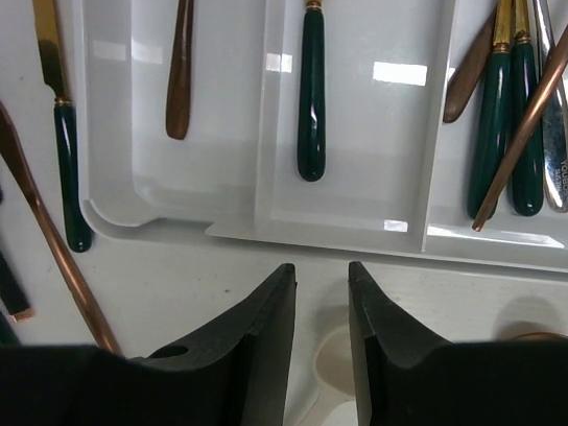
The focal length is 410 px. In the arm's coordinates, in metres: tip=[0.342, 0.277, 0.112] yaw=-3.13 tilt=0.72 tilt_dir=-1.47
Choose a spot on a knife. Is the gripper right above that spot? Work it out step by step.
Knife: pixel (77, 231)
Where the gripper would land: (333, 242)
Error right in the picture ≈ -0.148 m
Error up in the picture ≈ 0.001 m
Picture right, in the arm's axes = (cos(yaw), sin(yaw)) = (cos(-3.13), sin(-3.13)) = (-1.000, -0.012)
Picture up, in the arm's axes = (-sin(yaw), cos(yaw)) = (0.012, -1.000)
Move = error right · picture right + error up · picture up = -0.148 · (-1.000, -0.012) + 0.001 · (0.012, -1.000) = (0.148, 0.001) m
Goal = tip + move = (0.342, 0.277) + (0.148, 0.001) = (0.490, 0.278) m
Distance to move = √(0.148² + 0.001²) = 0.148 m
Lined up (within 0.02 m)? 0.148 ≥ 0.02, so no
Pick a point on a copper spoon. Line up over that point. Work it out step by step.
Copper spoon: pixel (13, 155)
Where the gripper would land: (333, 242)
Error right in the picture ≈ -0.186 m
Error up in the picture ≈ 0.043 m
Picture right, in the arm's axes = (cos(yaw), sin(yaw)) = (cos(-3.13), sin(-3.13)) = (-1.000, -0.012)
Picture up, in the arm's axes = (-sin(yaw), cos(yaw)) = (0.012, -1.000)
Move = error right · picture right + error up · picture up = -0.186 · (-1.000, -0.012) + 0.043 · (0.012, -1.000) = (0.187, -0.041) m
Goal = tip + move = (0.342, 0.277) + (0.187, -0.041) = (0.529, 0.236) m
Distance to move = √(0.187² + (-0.041)²) = 0.191 m
Lined up already (within 0.02 m)? 0.191 ≥ 0.02, so no
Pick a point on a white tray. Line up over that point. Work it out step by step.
White tray: pixel (402, 22)
Where the gripper would land: (333, 242)
Error right in the picture ≈ 0.032 m
Error up in the picture ≈ 0.106 m
Picture right, in the arm's axes = (cos(yaw), sin(yaw)) = (cos(-3.13), sin(-3.13)) = (-1.000, -0.012)
Picture up, in the arm's axes = (-sin(yaw), cos(yaw)) = (0.012, -1.000)
Move = error right · picture right + error up · picture up = 0.032 · (-1.000, -0.012) + 0.106 · (0.012, -1.000) = (-0.031, -0.106) m
Goal = tip + move = (0.342, 0.277) + (-0.031, -0.106) = (0.311, 0.171) m
Distance to move = √((-0.031)² + (-0.106)²) = 0.110 m
Lined up already (within 0.02 m)? 0.110 ≥ 0.02, so no
